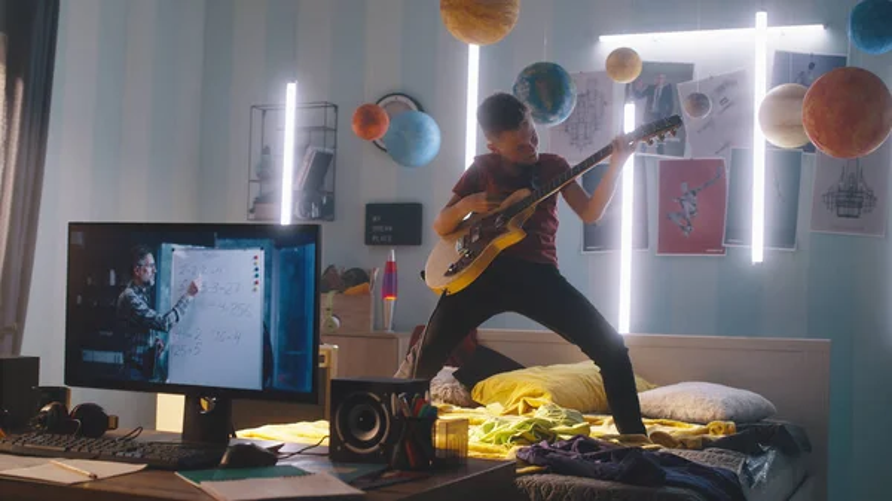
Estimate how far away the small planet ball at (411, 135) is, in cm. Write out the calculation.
Opposite edges: (382, 139), (441, 139)
Real size ≈ 27.4 cm
Size in pixels = 441 − 382 = 59 px
Focal length ≈ 970 px
Distance from the camera = focal length × real size / size in pixels = 970 × 27.4 / 59 = 450.5 cm
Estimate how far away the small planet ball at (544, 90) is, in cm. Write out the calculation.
Opposite edges: (545, 61), (545, 126)
Real size ≈ 24.5 cm
Size in pixels = 126 − 61 = 65 px
Distance from the camera = focal length × real size / size in pixels = 970 × 24.5 / 65 = 365.6 cm
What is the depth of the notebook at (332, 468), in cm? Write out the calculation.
Opposite edges: (279, 461), (372, 472)
Real size ≈ 15.3 cm
Size in pixels = √((372 − 279)² + (472 − 461)²) = 94 px
Distance from the camera = focal length × real size / size in pixels = 970 × 15.3 / 94 = 157.9 cm
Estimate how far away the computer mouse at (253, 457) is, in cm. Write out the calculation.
Opposite edges: (223, 455), (278, 455)
Real size ≈ 8.6 cm
Size in pixels = 278 − 223 = 55 px
Distance from the camera = focal length × real size / size in pixels = 970 × 8.6 / 55 = 151.7 cm
